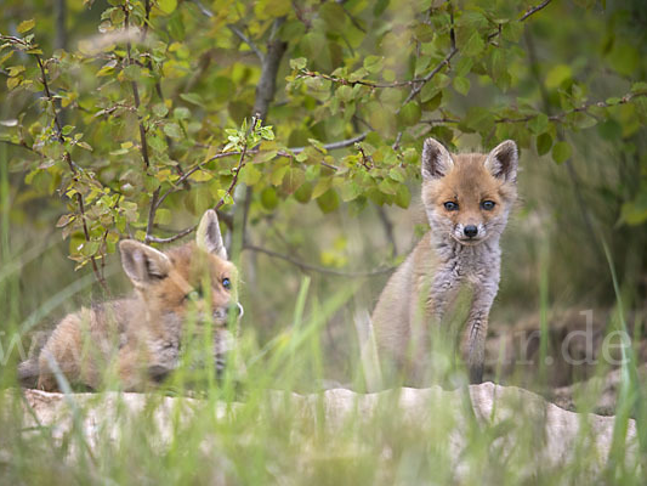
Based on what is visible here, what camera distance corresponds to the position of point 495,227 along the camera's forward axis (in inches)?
362

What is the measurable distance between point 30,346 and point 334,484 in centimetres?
369

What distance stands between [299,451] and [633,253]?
8837mm

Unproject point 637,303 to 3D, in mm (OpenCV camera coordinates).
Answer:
(2941, 562, 13638)

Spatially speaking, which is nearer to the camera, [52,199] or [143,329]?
[143,329]

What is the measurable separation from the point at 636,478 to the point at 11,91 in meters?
4.60

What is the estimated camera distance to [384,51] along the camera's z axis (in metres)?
10.6

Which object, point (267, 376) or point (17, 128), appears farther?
point (17, 128)

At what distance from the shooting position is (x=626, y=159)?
14044mm

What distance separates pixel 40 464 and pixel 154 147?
3411mm

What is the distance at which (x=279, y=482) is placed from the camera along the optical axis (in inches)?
216

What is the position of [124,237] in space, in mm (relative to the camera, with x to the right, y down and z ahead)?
(-1300, -36, 9488)

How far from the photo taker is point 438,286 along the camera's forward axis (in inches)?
366

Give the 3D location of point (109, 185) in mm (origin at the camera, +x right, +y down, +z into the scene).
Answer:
(-1550, -418, 10540)

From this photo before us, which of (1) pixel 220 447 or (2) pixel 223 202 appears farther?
(2) pixel 223 202

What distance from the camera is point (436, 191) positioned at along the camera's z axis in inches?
366

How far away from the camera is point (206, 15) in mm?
10789

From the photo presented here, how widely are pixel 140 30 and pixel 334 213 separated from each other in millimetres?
11107

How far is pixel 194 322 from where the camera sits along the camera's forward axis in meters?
7.58

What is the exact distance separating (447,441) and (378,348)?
4.06 meters

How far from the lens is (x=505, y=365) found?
1307cm

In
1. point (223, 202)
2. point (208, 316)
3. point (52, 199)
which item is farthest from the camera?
point (52, 199)

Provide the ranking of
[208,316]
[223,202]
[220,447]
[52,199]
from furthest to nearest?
1. [52,199]
2. [223,202]
3. [208,316]
4. [220,447]
